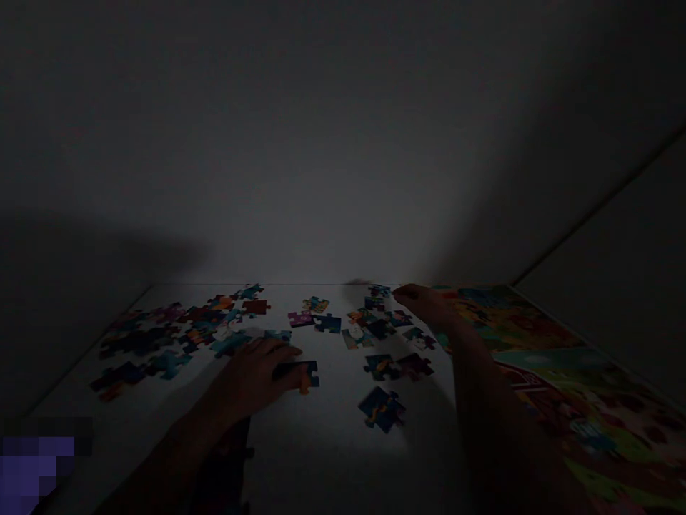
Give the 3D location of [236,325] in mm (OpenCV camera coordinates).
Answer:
(-194, 165, 392)

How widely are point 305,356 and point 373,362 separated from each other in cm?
11.1

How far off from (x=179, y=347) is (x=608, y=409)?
0.665m

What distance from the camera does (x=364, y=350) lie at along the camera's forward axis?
0.383 metres

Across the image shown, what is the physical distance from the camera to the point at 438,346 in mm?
413

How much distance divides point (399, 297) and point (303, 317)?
19.2 centimetres

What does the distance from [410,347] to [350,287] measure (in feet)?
0.690

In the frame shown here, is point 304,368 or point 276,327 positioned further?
point 276,327

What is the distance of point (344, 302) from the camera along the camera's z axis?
48.8 centimetres

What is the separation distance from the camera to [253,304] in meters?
0.446

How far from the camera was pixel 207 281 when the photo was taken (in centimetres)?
48.0

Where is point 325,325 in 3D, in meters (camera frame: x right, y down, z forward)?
(-0.035, 0.172, 0.421)

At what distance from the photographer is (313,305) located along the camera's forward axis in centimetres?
46.7

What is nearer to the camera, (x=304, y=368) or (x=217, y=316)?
(x=304, y=368)

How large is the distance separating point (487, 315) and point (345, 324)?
331 mm

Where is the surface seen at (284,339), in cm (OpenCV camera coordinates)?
(-10.3, 19.0, 38.1)

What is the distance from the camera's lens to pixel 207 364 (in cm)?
32.3

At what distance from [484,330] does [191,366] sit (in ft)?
1.742

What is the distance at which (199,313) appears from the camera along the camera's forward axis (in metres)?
0.408

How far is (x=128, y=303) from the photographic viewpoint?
40.7cm
